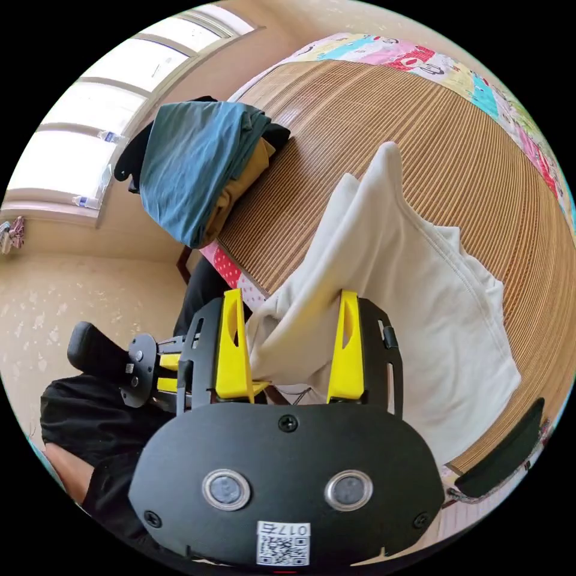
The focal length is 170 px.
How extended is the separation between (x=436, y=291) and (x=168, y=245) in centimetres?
182.5

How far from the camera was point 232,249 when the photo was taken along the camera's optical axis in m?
0.349

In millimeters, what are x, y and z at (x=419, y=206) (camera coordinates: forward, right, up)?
(200, 212, 142)

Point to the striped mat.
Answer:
(371,119)

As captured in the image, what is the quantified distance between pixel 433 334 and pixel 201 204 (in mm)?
424

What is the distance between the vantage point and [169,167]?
0.781 feet

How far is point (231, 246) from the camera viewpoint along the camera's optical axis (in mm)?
353

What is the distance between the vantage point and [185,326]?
404mm

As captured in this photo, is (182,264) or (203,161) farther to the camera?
(182,264)

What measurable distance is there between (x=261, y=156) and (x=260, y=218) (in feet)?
0.426

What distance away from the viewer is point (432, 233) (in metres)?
0.177

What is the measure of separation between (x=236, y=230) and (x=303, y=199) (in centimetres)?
16.0

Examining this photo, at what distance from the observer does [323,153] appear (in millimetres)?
265

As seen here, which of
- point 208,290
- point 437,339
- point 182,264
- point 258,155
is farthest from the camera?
point 182,264

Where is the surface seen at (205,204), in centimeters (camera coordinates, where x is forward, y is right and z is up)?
(24.8, -14.2, 15.6)

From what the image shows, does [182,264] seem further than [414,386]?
Yes

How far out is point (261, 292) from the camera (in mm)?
313

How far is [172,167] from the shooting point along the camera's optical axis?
0.237 meters
